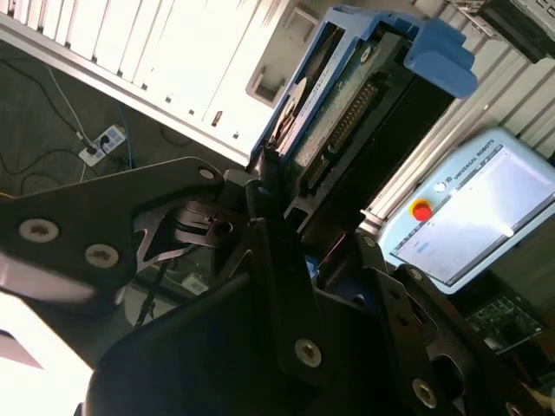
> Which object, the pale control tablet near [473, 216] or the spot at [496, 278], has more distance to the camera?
The spot at [496, 278]
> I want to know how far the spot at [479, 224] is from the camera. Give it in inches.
24.2 inches
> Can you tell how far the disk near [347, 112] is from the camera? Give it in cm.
10.8 centimetres
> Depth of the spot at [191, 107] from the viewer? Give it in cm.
55.2 centimetres
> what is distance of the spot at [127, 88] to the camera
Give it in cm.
53.6 centimetres
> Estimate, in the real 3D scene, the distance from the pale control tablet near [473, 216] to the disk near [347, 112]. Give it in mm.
597 millimetres
